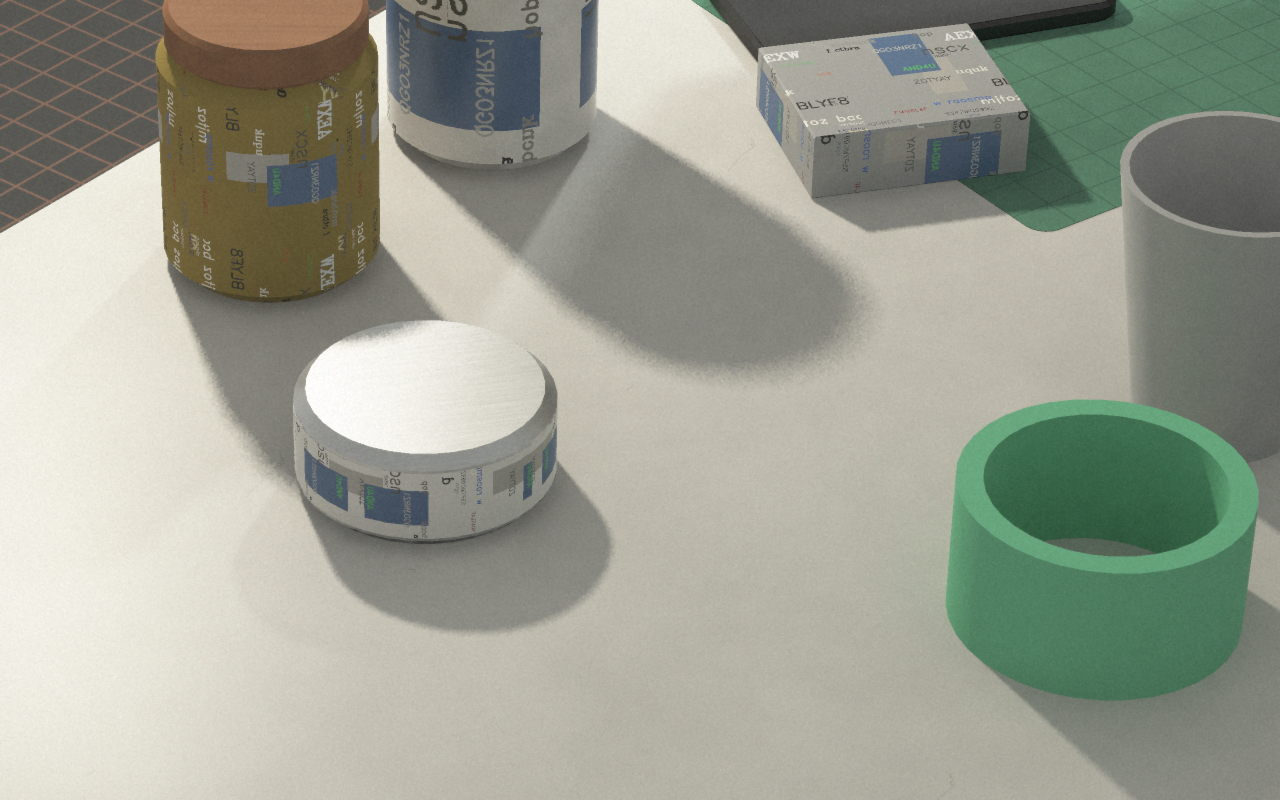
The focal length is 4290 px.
**Give me the depth of pixel (893, 121).**
5 ft.

**Compute the depth of the box located at (891, 110) in camera coordinates.**
5 ft.

**Along the viewing direction, how far away is the jar located at (269, 144)?**
5 ft.

**Need depth of pixel (210, 105) from the camera.**
5 ft.

**Quick one: pixel (467, 531) nearer the lens than pixel (981, 64)?**
Yes.

